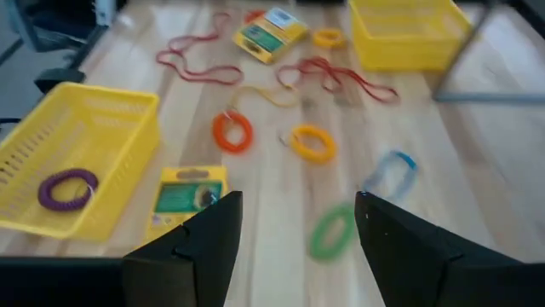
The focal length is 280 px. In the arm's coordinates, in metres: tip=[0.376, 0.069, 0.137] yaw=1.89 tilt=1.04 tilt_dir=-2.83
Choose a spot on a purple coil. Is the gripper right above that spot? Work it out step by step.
Purple coil: at (74, 173)
Where the gripper would land: (284, 292)
Gap right in the image ≈ -0.213 m
Gap up in the image ≈ 0.107 m
Image right, in the arm's axes = (cos(yaw), sin(yaw)) = (cos(1.89), sin(1.89)) = (-0.314, 0.949)
Image up, in the arm's axes = (-sin(yaw), cos(yaw)) = (-0.949, -0.314)
Move = gap right × image right + gap up × image up = -0.213 × (-0.314, 0.949) + 0.107 × (-0.949, -0.314) = (-0.035, -0.236) m
Goal = tip + move = (0.376, 0.069) + (-0.035, -0.236) = (0.341, -0.167) m
Length of the move = √((-0.035)² + (-0.236)²) = 0.239 m
Lined up (within 0.02 m)? 0.239 ≥ 0.02, so no
